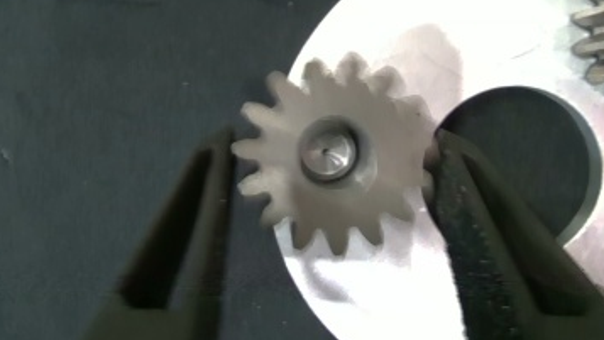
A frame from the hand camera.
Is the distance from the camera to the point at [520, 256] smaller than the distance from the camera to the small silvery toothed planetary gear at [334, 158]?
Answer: yes
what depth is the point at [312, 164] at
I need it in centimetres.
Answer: approx. 12 cm
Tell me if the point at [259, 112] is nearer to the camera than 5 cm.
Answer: no
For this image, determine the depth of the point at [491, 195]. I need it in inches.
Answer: approx. 4 in
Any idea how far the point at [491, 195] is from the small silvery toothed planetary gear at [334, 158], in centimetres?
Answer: approx. 3 cm
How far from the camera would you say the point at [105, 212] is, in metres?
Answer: approx. 0.17 m
